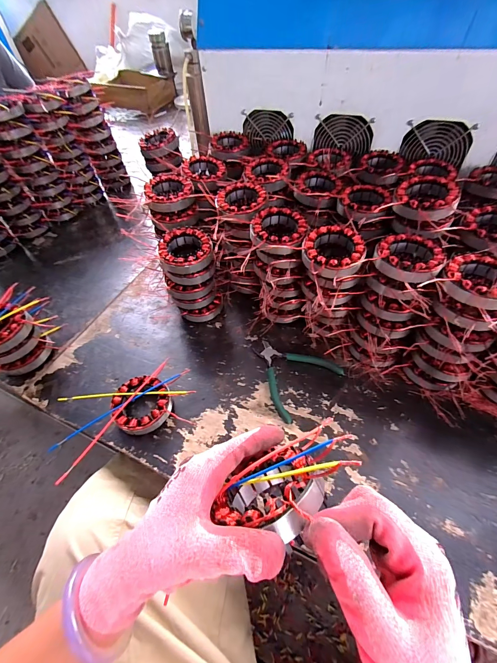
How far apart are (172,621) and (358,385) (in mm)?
395

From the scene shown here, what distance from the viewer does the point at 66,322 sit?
1.904 feet

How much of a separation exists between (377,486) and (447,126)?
0.61 metres

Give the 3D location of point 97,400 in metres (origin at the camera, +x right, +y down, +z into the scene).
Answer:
(-0.244, 0.111, 0.479)

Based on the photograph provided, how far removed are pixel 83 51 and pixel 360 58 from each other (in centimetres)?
226.4

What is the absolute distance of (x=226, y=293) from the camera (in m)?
0.60

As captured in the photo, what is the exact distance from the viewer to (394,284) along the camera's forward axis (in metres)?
0.40

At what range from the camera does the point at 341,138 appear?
0.60 m

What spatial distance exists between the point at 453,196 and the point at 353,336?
241 mm

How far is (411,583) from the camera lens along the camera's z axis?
0.520ft

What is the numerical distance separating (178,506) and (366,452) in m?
0.30

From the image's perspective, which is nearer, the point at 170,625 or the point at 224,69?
the point at 170,625

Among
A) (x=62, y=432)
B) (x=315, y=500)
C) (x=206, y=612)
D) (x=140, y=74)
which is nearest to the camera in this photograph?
(x=315, y=500)

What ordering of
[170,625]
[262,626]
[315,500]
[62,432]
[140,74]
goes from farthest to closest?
[140,74] → [62,432] → [262,626] → [170,625] → [315,500]

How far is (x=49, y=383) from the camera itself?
498 mm

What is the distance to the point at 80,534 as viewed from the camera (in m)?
0.36

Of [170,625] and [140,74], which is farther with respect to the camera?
[140,74]

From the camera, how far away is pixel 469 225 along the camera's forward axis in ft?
1.41

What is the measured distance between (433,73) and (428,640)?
0.69m

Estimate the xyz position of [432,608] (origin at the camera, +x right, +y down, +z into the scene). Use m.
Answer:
(0.093, 0.141, 0.151)

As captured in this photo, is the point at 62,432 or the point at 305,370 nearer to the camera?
the point at 305,370

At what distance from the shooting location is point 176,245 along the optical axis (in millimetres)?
496

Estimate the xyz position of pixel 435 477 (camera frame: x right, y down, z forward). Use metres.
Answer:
(0.248, 0.193, 0.392)
